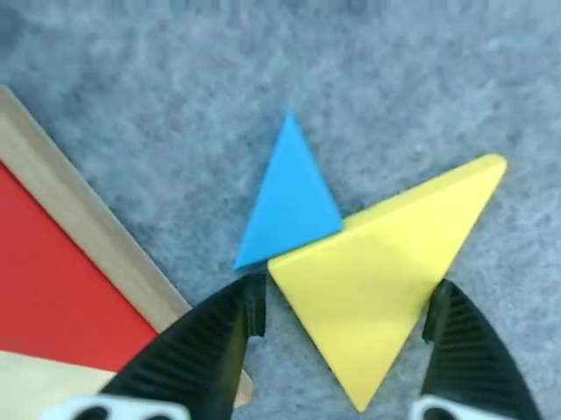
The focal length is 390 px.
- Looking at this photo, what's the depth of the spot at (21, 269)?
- 0.112 m from the camera.
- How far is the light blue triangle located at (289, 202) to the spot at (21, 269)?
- Approximately 0.079 m.
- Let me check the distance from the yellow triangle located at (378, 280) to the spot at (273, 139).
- Somewhere around 0.049 m.
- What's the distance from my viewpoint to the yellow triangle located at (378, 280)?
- 0.111 m from the camera.
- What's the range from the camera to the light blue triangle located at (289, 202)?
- 0.105 m.
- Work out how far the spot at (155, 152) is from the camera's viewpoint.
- It's roughly 0.108 m from the lens.
